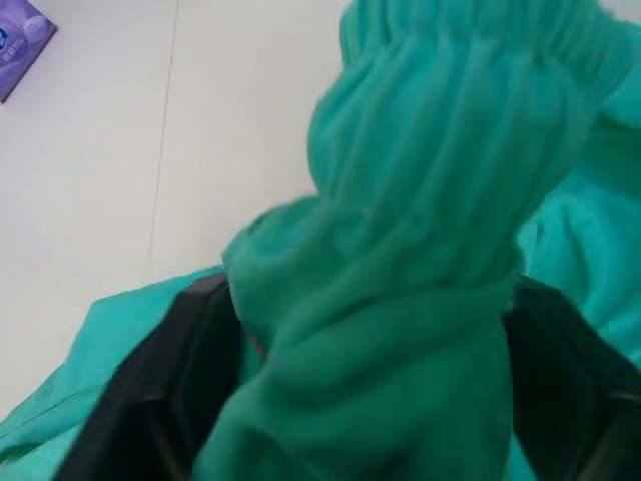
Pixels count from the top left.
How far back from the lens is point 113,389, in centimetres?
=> Around 6 centimetres.
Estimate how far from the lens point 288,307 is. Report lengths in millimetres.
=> Its depth is about 65 millimetres.
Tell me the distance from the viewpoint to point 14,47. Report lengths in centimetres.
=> I'd estimate 46 centimetres.
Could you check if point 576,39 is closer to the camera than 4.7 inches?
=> yes
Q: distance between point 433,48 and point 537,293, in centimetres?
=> approx 5 centimetres
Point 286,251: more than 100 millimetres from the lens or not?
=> no
